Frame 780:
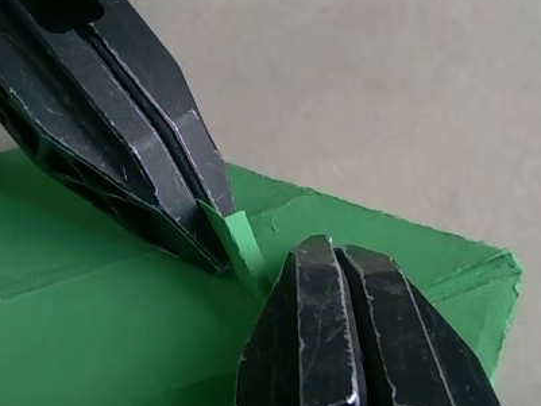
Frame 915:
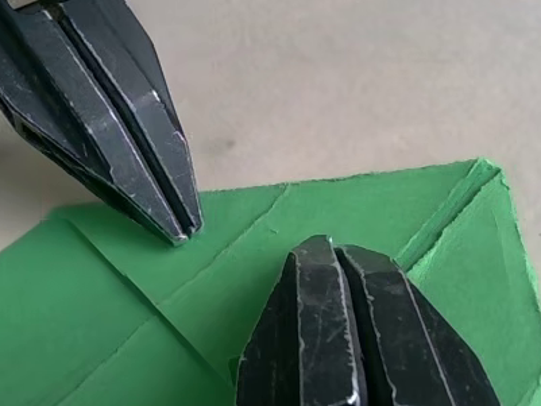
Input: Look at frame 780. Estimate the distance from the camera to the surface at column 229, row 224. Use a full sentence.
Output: Relative to the camera, the surface at column 229, row 224 sits at a depth of 10.1 centimetres.
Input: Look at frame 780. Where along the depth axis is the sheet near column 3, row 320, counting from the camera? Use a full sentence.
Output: From where the picture was taken, the sheet near column 3, row 320 is about 10.8 centimetres away.
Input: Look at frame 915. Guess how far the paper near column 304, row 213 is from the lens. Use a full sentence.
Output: The range from the camera to the paper near column 304, row 213 is 11.7 centimetres.
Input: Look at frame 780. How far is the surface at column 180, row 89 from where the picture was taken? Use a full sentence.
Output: Along the camera's viewing axis, the surface at column 180, row 89 is 10.7 centimetres out.
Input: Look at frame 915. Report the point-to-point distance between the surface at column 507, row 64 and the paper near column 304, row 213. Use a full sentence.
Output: A string stretched from the surface at column 507, row 64 to the paper near column 304, row 213 would measure 6.7 centimetres.
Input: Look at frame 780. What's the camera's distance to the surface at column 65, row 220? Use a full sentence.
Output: The scene depth at the surface at column 65, row 220 is 12.1 centimetres.
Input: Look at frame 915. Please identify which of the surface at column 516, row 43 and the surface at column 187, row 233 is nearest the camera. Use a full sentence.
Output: The surface at column 516, row 43 and the surface at column 187, row 233 differ in depth, and the closer of them is the surface at column 187, row 233.
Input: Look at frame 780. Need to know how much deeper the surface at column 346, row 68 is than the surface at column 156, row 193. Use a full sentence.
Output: Taking the surface at column 156, row 193 as the reference, the surface at column 346, row 68 is farther away by 4.4 centimetres.
